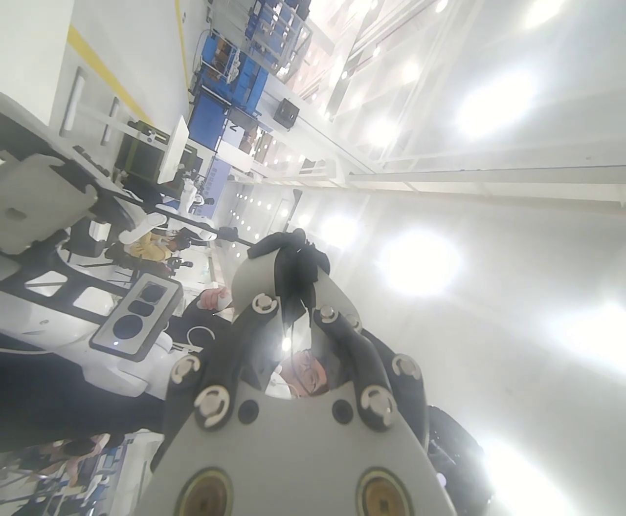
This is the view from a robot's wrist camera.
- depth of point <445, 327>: 353.4 cm
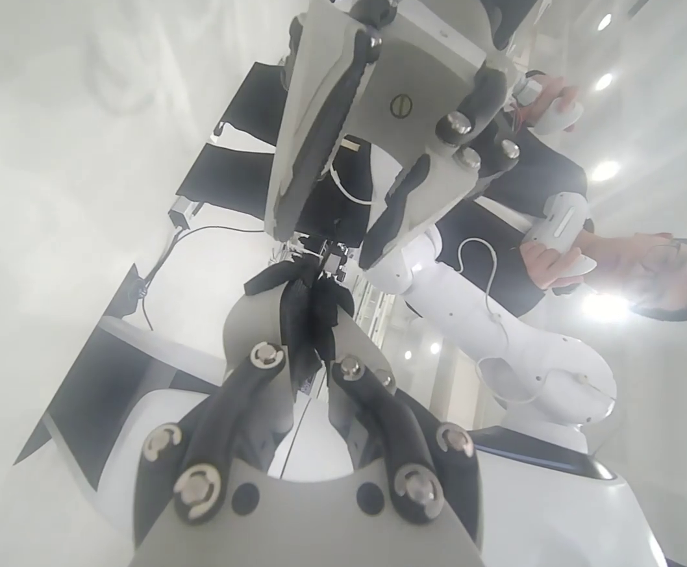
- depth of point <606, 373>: 41.5 cm
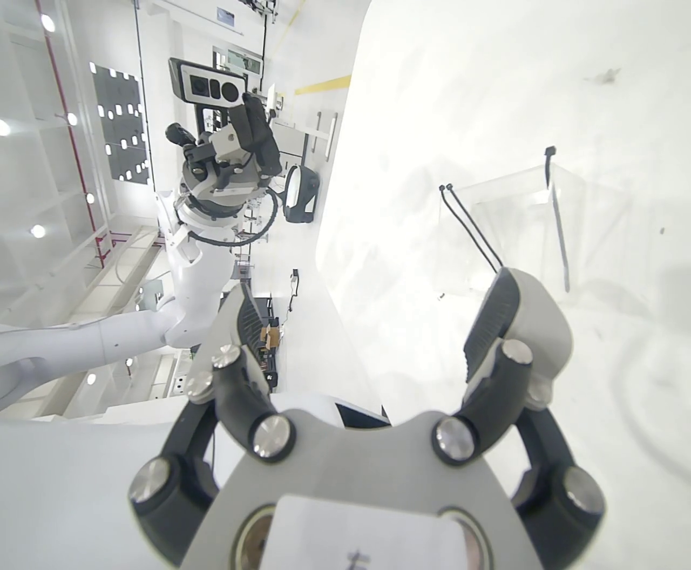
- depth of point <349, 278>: 48.1 cm
